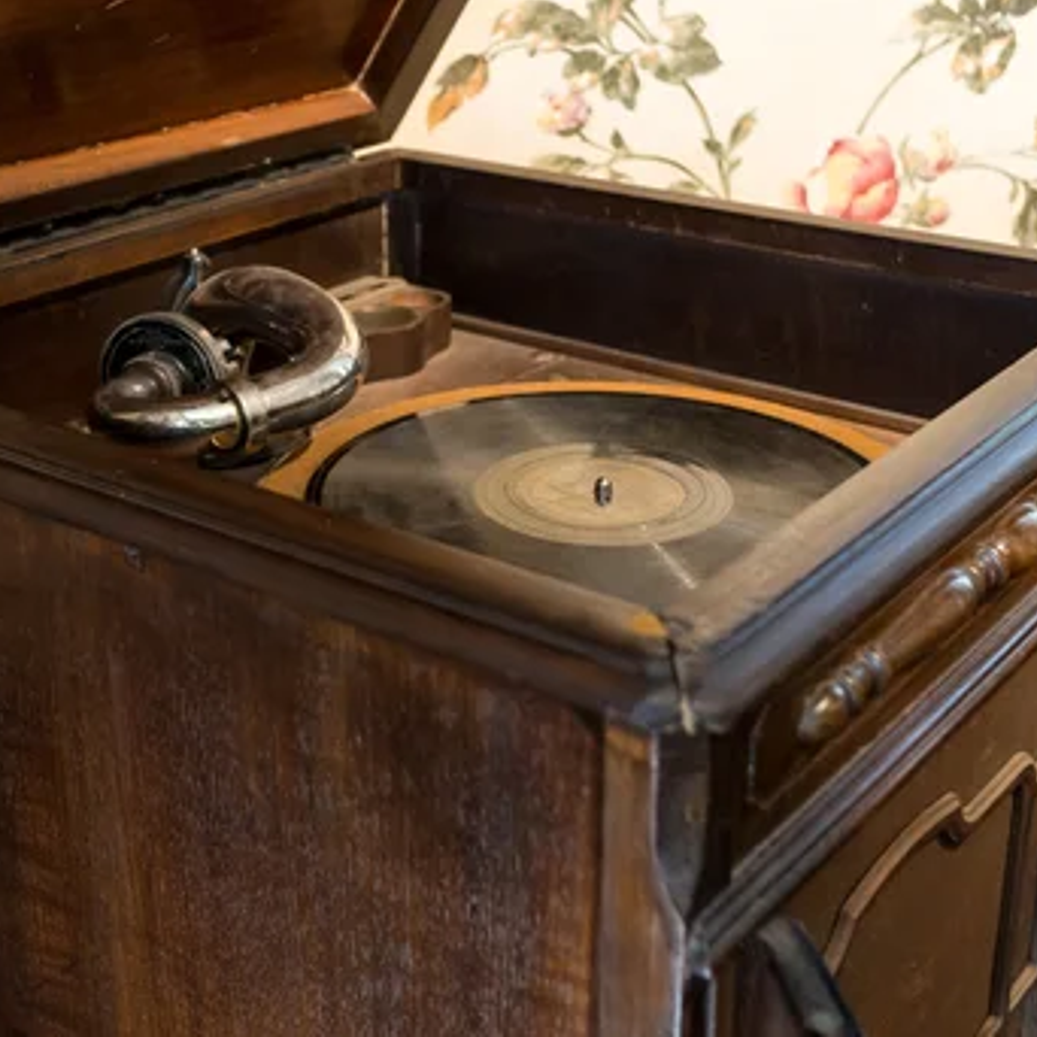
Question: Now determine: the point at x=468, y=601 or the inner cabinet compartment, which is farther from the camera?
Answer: inner cabinet compartment

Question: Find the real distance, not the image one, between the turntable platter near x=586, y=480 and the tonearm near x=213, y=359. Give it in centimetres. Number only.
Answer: 18.1

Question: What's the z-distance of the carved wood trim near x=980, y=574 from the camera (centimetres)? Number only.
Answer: 105.7

